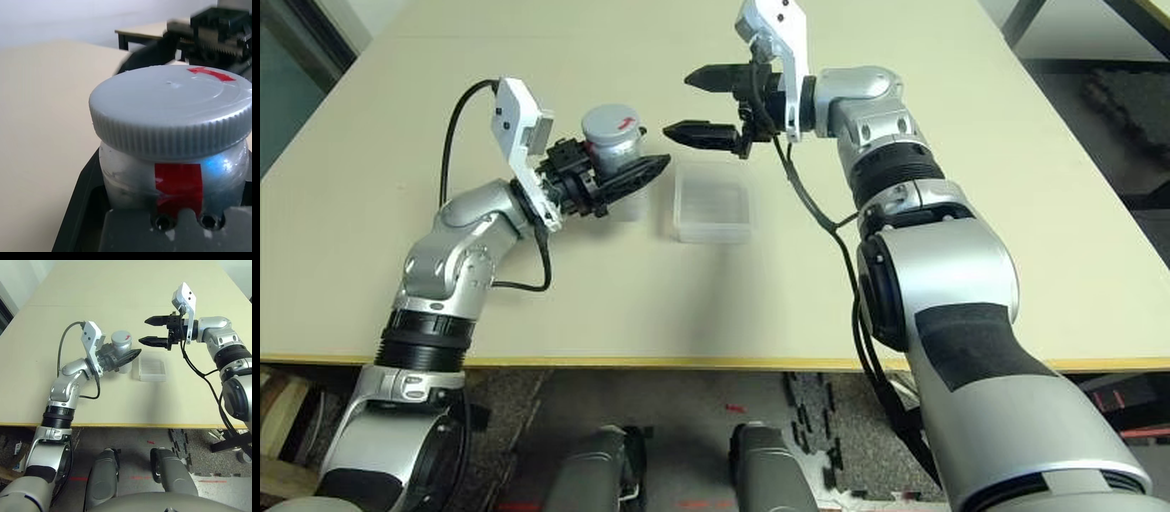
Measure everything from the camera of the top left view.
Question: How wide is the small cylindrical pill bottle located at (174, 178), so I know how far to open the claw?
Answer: 2 in

